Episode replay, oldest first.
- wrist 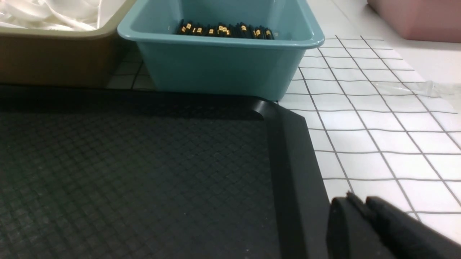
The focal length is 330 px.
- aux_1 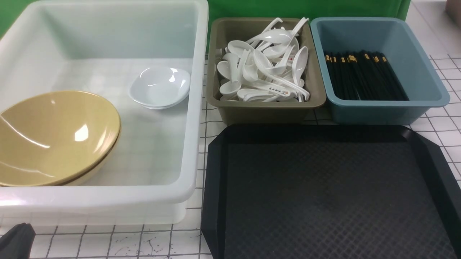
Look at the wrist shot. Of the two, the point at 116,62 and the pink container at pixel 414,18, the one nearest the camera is the point at 116,62.
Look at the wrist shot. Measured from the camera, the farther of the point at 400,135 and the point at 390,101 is the point at 390,101.
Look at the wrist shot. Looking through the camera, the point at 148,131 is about 368 millimetres away.
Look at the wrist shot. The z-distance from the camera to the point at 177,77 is 402 millimetres.
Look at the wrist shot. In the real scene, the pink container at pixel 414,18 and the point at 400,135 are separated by 328 millimetres, point to point.
